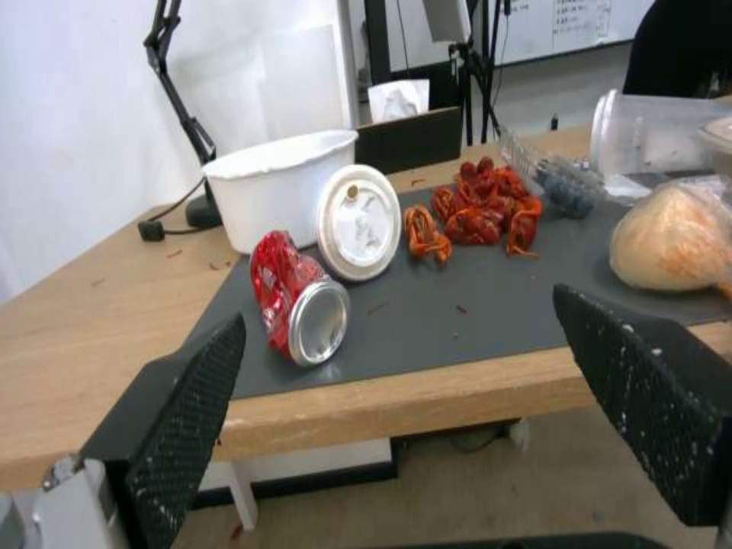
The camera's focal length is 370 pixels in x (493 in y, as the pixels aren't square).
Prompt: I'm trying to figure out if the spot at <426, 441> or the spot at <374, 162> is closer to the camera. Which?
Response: the spot at <374, 162>

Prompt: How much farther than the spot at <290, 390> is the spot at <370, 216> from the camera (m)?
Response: 0.099 m

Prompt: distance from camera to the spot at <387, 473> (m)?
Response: 1.206 m

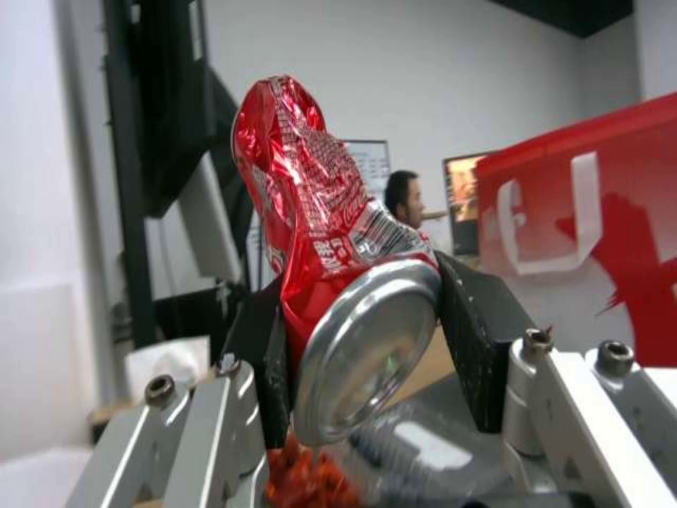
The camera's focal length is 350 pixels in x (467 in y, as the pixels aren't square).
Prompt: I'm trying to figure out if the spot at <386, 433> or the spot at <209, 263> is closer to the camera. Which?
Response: the spot at <386, 433>

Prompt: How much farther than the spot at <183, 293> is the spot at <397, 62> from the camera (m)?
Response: 1.021 m

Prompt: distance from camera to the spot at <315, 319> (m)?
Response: 0.096 m

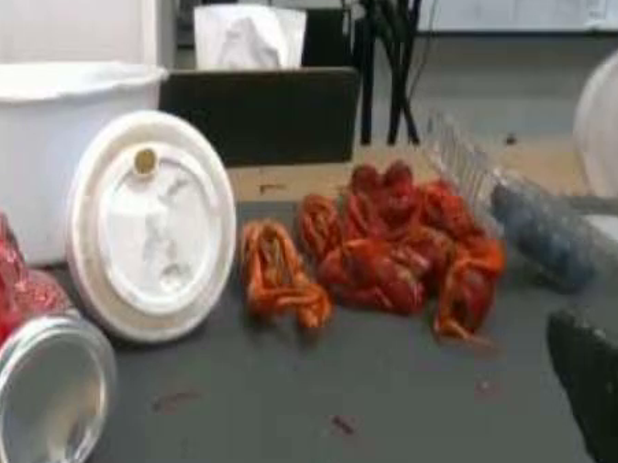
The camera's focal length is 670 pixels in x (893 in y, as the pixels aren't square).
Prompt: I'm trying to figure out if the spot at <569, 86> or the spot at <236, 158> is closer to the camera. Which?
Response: the spot at <236, 158>

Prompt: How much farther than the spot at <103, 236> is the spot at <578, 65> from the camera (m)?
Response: 2.651 m

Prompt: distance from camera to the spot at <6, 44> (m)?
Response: 0.736 m

